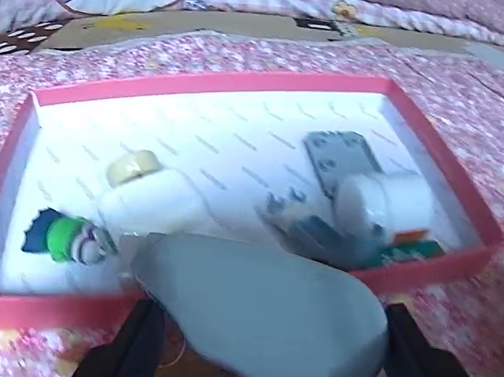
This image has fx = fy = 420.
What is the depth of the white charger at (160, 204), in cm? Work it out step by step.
True span ≈ 5.7 cm
Endpoints: (97, 210), (204, 200)
Apparent span = √((204 − 97)² + (210 − 200)²) = 107 px
Distance from the camera = focal length × true span / apparent span = 420 × 5.7 / 107 = 22.4 cm
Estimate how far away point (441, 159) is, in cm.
26.0
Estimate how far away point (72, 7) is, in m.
0.60
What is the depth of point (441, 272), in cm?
20.5
